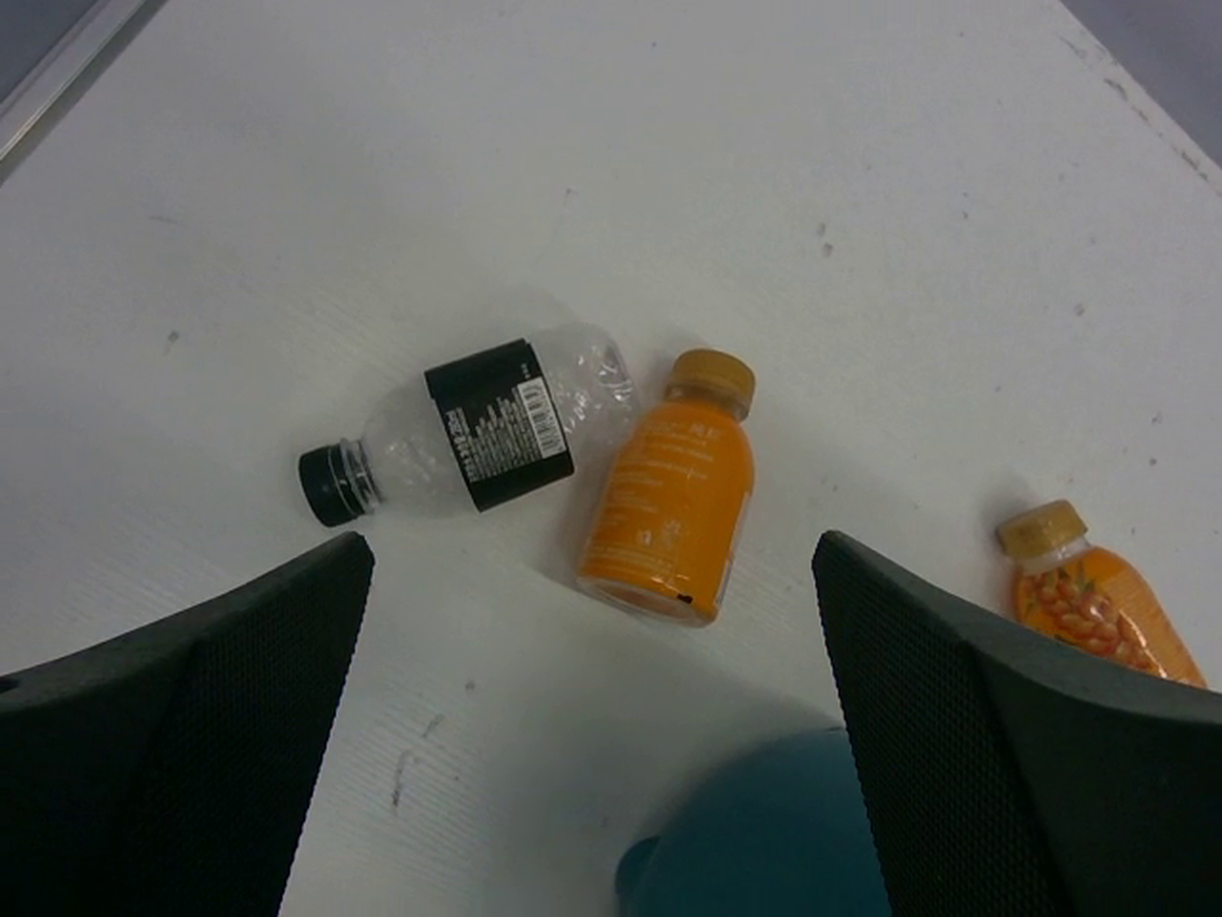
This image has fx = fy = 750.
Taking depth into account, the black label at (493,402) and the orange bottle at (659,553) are 8.7 cm apart.
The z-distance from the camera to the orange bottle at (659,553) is 29.4 cm.
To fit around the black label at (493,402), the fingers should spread 4.1 cm.
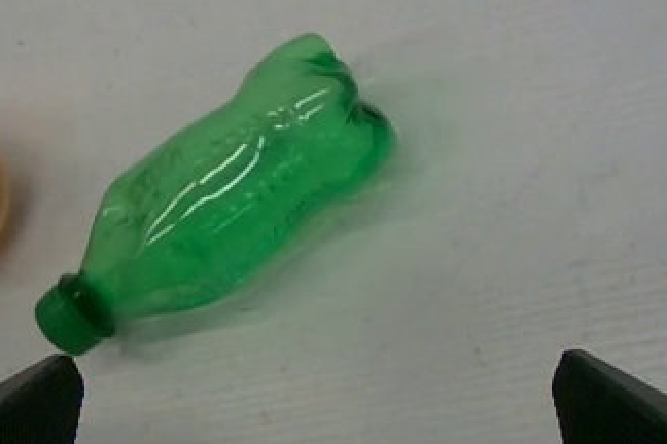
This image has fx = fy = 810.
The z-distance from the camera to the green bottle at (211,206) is 30.4 cm.
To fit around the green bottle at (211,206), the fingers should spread 6.1 cm.
